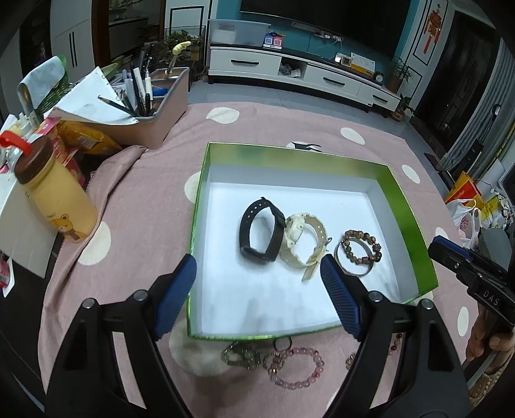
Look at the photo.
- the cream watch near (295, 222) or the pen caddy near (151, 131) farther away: pen caddy
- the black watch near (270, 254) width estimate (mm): 51
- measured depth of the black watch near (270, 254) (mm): 201
